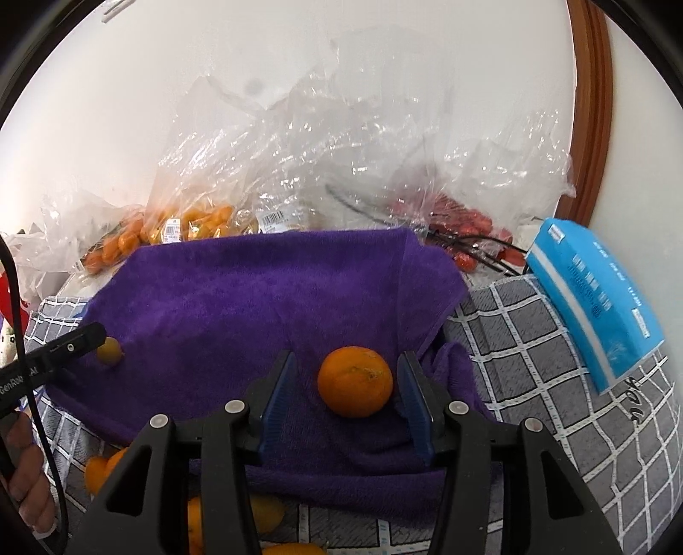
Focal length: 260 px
Does the camera see the spot at (149, 345) from a shorter distance than the spot at (317, 404)? (yes/no) no
Distance from the spot at (470, 284) to the spot at (240, 216)? 9.7 in
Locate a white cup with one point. not in view
depth of the orange seen at (355, 381) 5.2 in
